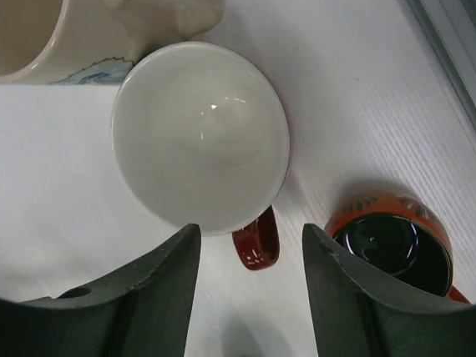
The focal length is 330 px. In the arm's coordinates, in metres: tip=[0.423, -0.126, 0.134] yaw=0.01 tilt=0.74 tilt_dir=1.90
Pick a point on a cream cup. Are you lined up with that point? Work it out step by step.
Cream cup: at (33, 33)
Spot straight below the gripper: (270, 210)
Gap right in the picture: about -0.124 m
Gap up in the picture: about 0.095 m
Picture right, in the arm's axes = (cos(yaw), sin(yaw)) = (cos(0.01), sin(0.01)) = (1.000, 0.010)
Picture up, in the arm's axes = (-sin(yaw), cos(yaw)) = (-0.010, 1.000)
Move = gap right * picture right + gap up * picture up = -0.124 * (1.000, 0.010) + 0.095 * (-0.010, 1.000) = (-0.125, 0.094) m
Goal = tip + move = (0.423, -0.126) + (-0.125, 0.094) = (0.298, -0.032) m
Distance to move = sqrt((-0.125)^2 + 0.094^2) = 0.156 m
Lined up (within 0.02 m)? 0.156 >= 0.02, so no
